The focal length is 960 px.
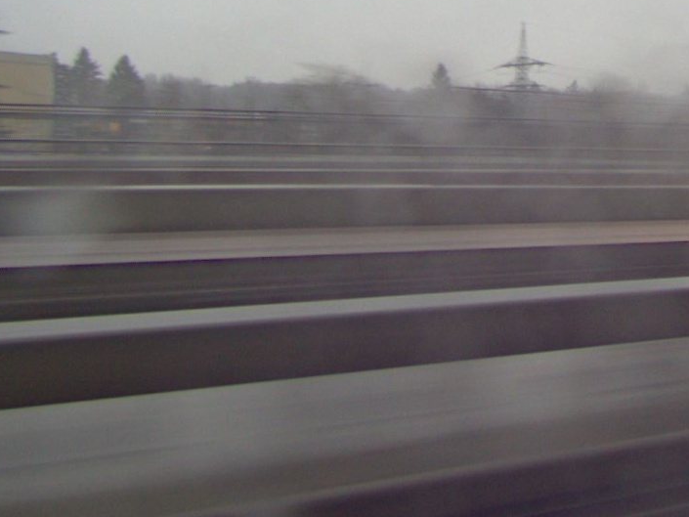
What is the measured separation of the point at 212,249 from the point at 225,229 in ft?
0.69

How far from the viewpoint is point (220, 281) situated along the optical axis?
4147 mm

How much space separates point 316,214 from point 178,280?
647mm

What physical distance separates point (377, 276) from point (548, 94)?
2116cm

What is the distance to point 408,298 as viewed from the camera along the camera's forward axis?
4039 mm

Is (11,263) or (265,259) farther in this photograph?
(265,259)

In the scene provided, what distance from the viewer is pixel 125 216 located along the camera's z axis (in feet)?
11.8

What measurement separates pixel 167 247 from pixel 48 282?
45 cm

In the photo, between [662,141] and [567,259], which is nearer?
[567,259]

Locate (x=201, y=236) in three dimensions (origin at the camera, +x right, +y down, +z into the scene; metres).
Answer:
(-0.53, -0.09, 3.91)

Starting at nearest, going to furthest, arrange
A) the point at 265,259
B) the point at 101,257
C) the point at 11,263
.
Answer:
the point at 11,263, the point at 101,257, the point at 265,259

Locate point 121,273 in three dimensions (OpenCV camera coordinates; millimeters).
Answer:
(-849, 42, 4040)

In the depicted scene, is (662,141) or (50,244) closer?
(50,244)

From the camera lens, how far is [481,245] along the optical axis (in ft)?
14.9

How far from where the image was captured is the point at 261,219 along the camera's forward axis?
380 cm

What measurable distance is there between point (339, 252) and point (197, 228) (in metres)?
0.76

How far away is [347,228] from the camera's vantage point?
401 centimetres

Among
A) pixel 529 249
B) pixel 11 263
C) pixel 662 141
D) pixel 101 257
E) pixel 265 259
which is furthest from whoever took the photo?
pixel 662 141

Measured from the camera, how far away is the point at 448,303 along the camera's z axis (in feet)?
14.7

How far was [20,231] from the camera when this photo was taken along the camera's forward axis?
136 inches

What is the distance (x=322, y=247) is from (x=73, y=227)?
108 cm

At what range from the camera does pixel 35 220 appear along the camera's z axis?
3.51m

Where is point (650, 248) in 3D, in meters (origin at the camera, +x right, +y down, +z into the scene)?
(1.46, -0.03, 4.46)
